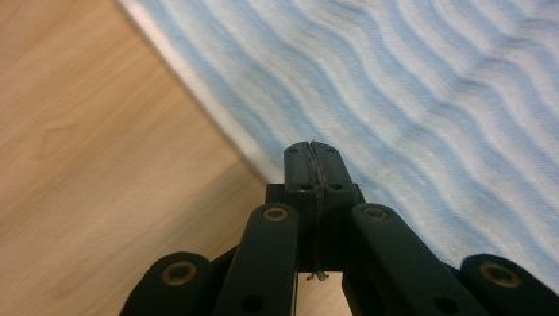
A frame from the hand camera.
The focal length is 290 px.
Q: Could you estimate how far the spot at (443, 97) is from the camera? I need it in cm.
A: 15.1 cm
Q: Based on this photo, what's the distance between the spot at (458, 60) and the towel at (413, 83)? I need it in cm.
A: 2.9 cm
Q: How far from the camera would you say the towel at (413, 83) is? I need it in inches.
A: 6.0 in
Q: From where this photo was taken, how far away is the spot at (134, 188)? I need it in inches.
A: 5.4 in
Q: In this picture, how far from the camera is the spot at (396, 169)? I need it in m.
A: 0.143 m
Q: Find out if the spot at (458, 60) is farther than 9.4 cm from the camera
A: Yes
